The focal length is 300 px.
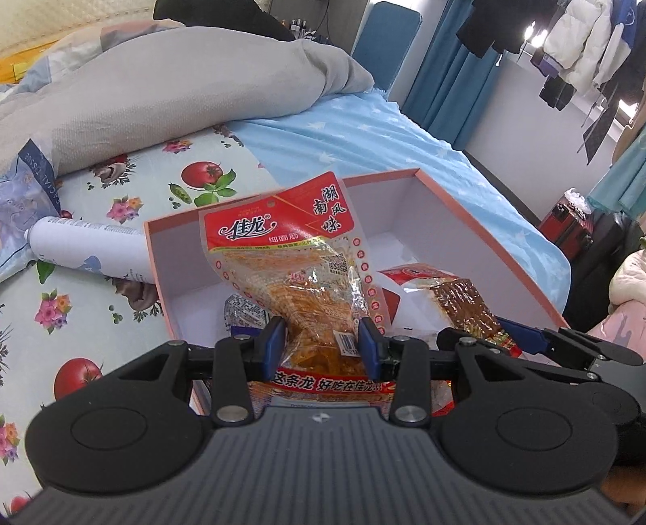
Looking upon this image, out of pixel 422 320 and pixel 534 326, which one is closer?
pixel 422 320

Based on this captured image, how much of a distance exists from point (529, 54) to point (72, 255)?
7.538 feet

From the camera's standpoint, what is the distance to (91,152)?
0.378 metres

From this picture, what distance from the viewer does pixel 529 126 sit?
160.5 cm

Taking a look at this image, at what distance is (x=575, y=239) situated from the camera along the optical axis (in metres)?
1.158

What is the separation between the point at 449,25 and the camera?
1.626 metres

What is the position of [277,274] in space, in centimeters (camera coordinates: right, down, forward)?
(-2.4, 1.2, 16.3)

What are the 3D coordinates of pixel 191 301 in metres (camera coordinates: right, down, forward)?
(-0.143, 0.053, 0.306)

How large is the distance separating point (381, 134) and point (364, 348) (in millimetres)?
679

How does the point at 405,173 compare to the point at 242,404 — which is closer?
the point at 242,404

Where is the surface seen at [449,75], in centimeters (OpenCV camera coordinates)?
(94.8, -133.4, 184.0)

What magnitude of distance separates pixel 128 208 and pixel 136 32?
61.8cm

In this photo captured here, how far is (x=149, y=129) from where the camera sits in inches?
17.19

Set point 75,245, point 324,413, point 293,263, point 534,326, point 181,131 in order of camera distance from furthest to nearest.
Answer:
1. point 181,131
2. point 534,326
3. point 75,245
4. point 293,263
5. point 324,413

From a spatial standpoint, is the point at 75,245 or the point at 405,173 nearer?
the point at 75,245

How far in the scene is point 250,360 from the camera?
0.095 meters

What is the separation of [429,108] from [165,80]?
7.152 feet

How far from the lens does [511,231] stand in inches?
22.20

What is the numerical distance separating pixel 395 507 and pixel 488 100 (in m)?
2.439

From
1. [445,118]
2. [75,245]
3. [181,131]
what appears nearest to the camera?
[75,245]

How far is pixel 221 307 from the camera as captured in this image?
312mm

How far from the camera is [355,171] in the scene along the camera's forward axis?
536 mm

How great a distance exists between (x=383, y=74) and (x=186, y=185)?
4.992ft
